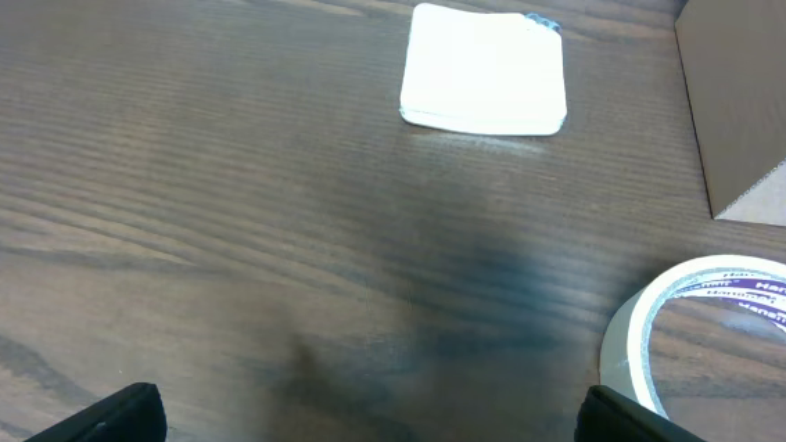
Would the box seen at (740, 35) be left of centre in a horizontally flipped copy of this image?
Yes
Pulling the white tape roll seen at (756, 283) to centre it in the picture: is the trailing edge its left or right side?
Right
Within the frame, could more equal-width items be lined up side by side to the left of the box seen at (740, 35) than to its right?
Yes
